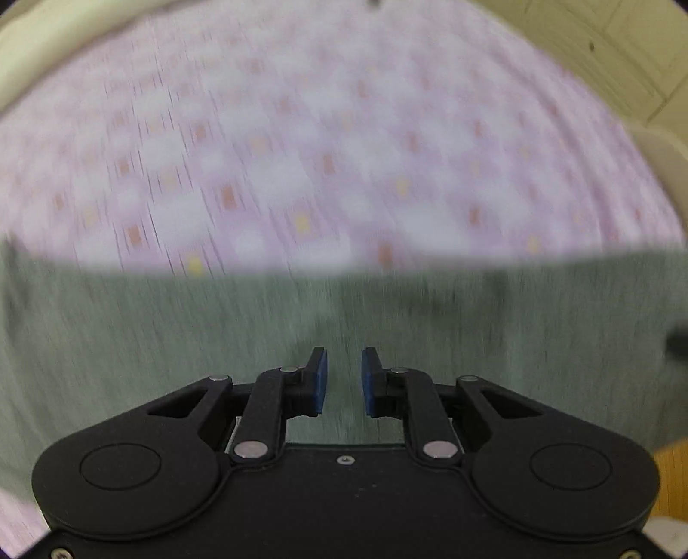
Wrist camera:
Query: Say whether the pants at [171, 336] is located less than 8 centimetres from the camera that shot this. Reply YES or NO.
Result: NO
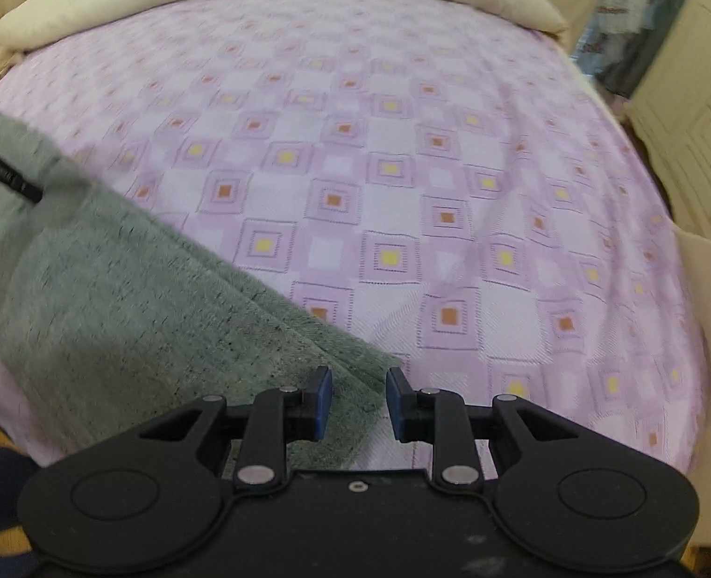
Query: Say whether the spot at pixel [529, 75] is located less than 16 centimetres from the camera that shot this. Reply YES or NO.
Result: NO
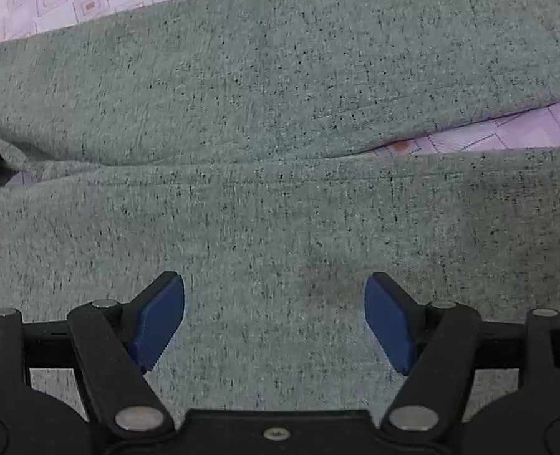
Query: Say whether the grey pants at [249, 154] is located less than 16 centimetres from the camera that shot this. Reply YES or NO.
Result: NO
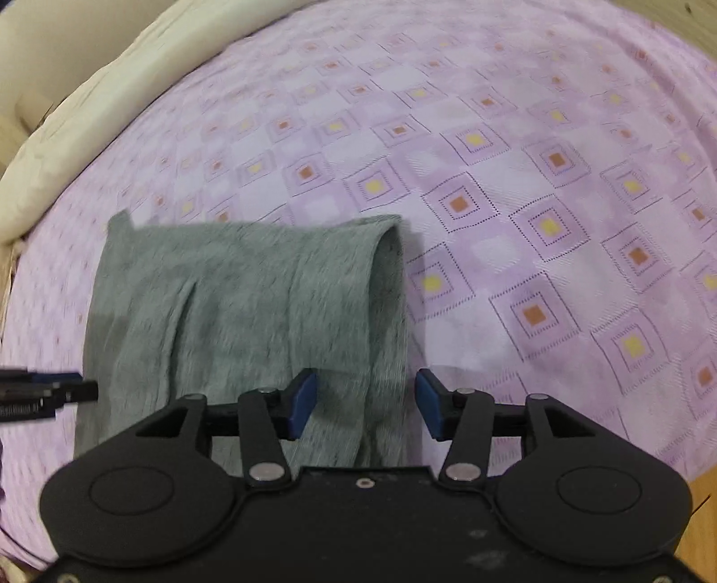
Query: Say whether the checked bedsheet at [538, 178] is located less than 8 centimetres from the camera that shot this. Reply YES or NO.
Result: NO
